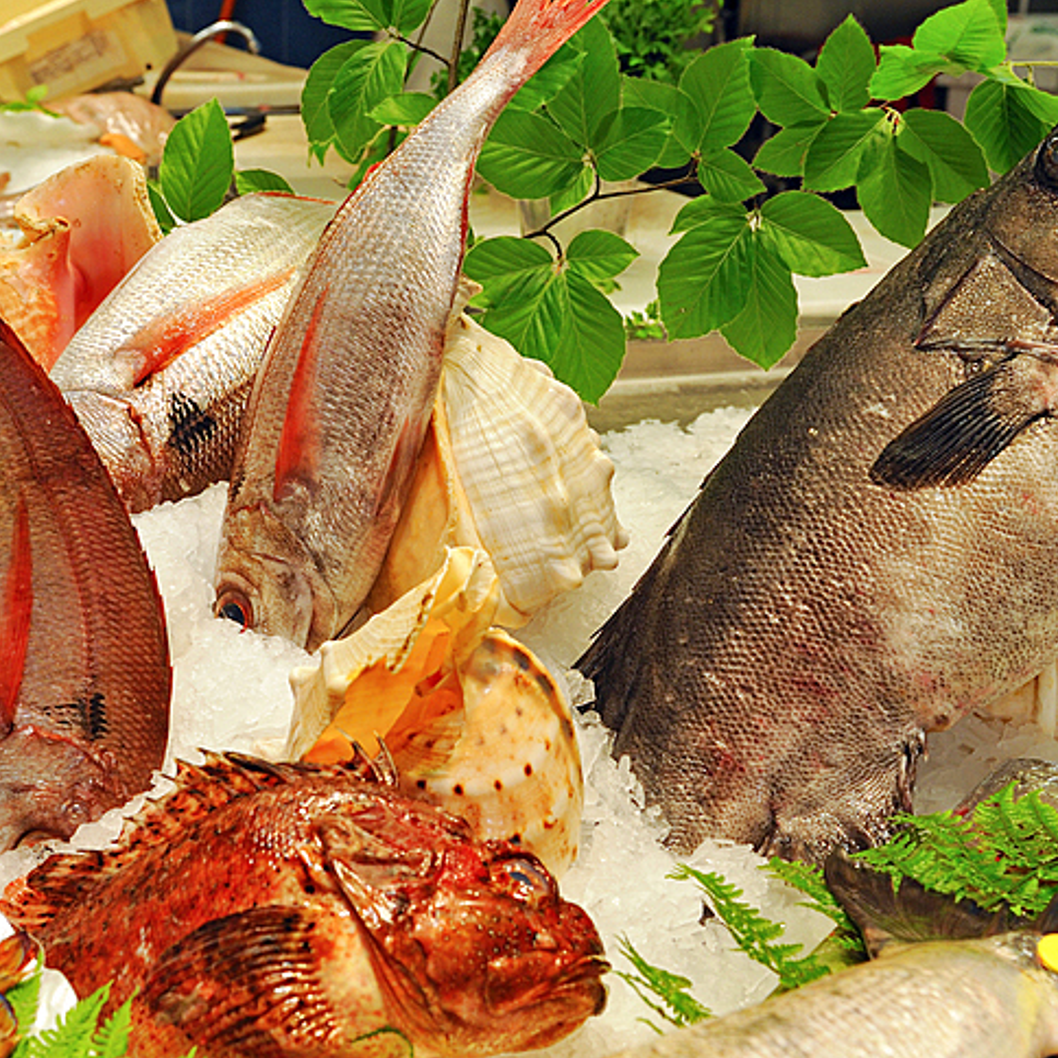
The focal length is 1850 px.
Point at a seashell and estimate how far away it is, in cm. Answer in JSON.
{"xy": [451, 713], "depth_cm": 67.1}
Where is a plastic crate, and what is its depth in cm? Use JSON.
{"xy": [57, 20], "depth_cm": 211.7}
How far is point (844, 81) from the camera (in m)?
0.87
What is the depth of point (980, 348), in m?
0.72
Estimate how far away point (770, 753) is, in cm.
73.2
